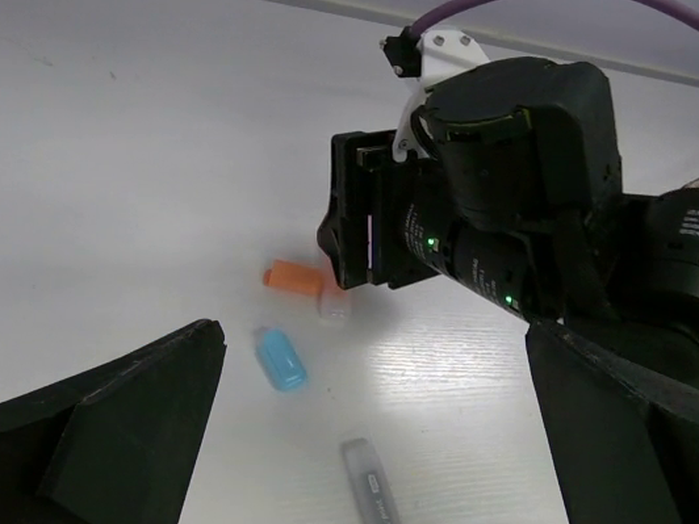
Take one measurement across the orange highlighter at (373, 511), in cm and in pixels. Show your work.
True size ~ 2.5 cm
Opposite edges: (361, 515), (395, 505)
Size in pixels = sqrt((395 - 361)**2 + (515 - 505)**2) = 35 px
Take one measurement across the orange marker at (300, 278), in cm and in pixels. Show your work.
True size ~ 4.4 cm
Opposite edges: (267, 271), (322, 284)
Size in pixels = sqrt((322 - 267)**2 + (284 - 271)**2) = 57 px
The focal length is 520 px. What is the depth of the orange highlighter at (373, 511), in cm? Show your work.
Distance from the camera = focal length * true size / size in pixels = 520 * 2.5 / 35 = 37.1 cm
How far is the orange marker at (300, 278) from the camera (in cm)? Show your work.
Distance from the camera = focal length * true size / size in pixels = 520 * 4.4 / 57 = 40.1 cm
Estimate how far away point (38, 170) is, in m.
0.39
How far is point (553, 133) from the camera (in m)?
0.19
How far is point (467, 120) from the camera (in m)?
0.20
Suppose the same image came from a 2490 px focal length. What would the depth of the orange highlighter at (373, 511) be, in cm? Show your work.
Distance from the camera = focal length * true size / size in pixels = 2490 * 2.5 / 35 = 177.9 cm
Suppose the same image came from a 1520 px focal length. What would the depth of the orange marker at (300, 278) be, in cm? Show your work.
Distance from the camera = focal length * true size / size in pixels = 1520 * 4.4 / 57 = 117.3 cm
